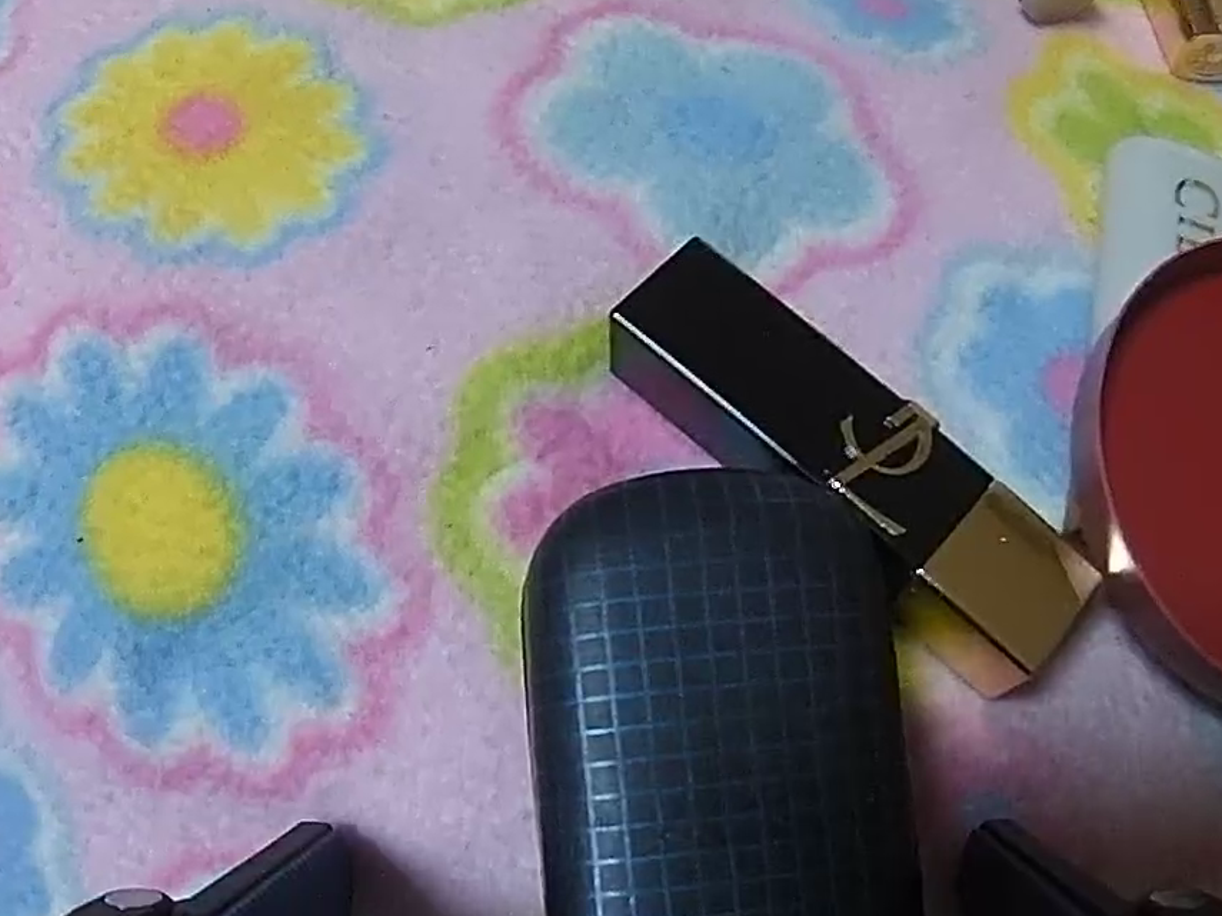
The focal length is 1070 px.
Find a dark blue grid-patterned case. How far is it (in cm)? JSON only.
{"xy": [713, 693], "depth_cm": 12.9}
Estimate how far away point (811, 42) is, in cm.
19.1
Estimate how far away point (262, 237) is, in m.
0.167
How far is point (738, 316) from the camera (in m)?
0.153
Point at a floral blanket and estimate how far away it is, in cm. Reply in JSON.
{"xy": [126, 139], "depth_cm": 17.0}
